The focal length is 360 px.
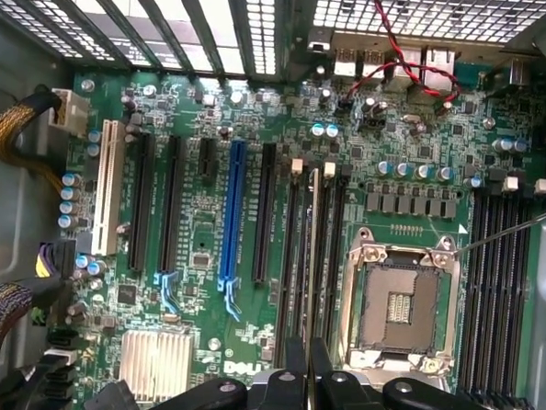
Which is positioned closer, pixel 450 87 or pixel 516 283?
pixel 450 87

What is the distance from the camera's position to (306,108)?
0.24 meters

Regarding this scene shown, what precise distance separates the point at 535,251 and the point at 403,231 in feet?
0.30

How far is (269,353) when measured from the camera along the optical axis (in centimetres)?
24.0

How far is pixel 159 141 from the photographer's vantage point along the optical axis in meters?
0.24

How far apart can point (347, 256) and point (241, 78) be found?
0.14 metres

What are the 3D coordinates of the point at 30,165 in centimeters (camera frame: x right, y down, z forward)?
(-14.5, -2.4, 21.7)

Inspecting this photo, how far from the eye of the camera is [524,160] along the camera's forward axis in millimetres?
242

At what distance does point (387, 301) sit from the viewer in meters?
0.24

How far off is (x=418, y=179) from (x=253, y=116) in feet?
0.39

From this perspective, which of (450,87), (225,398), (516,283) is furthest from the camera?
(516,283)

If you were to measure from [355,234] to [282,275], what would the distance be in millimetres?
56

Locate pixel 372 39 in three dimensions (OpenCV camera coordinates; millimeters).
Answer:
(59, -97, 213)

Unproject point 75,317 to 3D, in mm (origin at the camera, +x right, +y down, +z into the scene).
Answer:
(-130, 74, 236)

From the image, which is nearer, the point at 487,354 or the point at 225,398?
the point at 225,398

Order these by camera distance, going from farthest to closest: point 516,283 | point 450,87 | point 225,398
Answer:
point 516,283 → point 450,87 → point 225,398

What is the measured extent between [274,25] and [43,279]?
0.17 metres

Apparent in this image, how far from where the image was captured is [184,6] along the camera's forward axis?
16.4 cm

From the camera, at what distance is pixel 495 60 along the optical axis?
0.727 ft

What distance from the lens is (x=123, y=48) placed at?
0.713 ft

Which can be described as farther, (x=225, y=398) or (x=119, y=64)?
(x=119, y=64)

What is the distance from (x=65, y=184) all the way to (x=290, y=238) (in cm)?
15.0

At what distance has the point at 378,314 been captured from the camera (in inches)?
9.39
